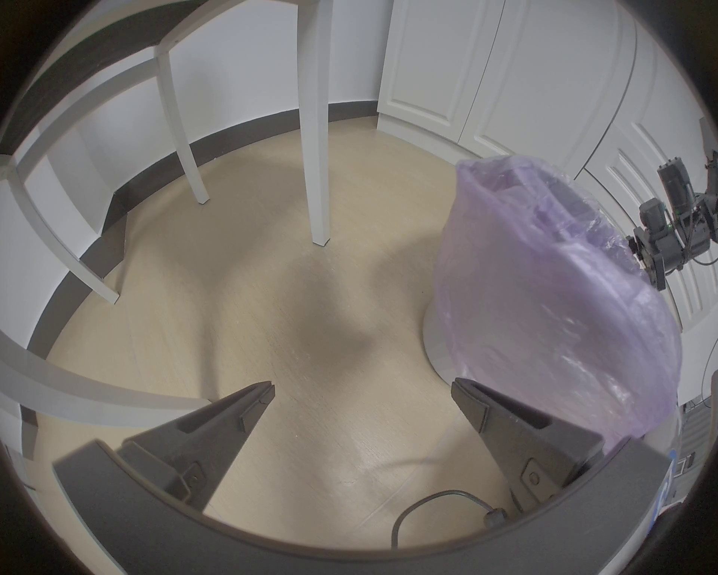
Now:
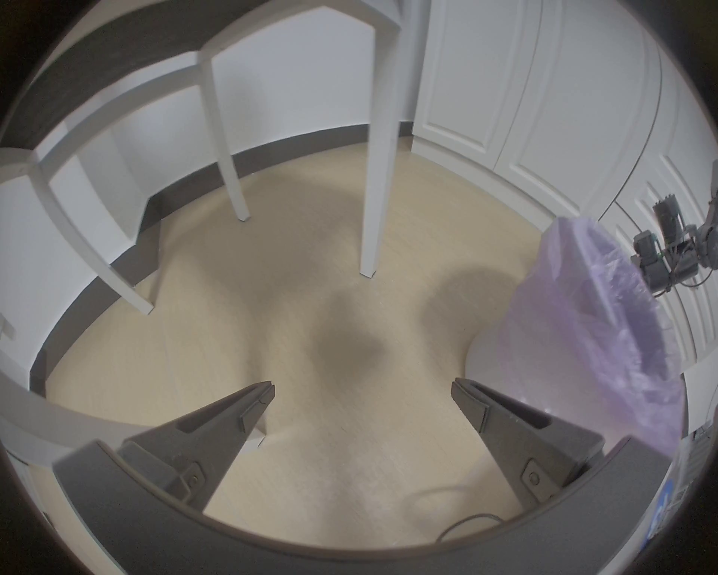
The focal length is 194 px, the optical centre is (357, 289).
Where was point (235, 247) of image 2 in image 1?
[194, 229]
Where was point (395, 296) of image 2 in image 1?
[349, 262]
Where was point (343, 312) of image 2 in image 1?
[295, 281]
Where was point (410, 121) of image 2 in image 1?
[375, 100]
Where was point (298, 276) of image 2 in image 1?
[252, 250]
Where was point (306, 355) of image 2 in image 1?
[257, 325]
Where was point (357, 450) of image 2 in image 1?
[310, 420]
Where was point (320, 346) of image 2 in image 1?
[271, 315]
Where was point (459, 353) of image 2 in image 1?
[417, 317]
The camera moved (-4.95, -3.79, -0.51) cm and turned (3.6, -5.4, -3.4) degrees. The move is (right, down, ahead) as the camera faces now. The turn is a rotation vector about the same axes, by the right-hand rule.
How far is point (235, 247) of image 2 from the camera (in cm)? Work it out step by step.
In image 1: (194, 229)
Lens distortion: too large to triangulate
Estimated depth ~ 39.9 cm
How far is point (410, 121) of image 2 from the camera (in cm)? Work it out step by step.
In image 1: (375, 100)
Lens distortion: too large to triangulate
Estimated depth ~ 86.3 cm
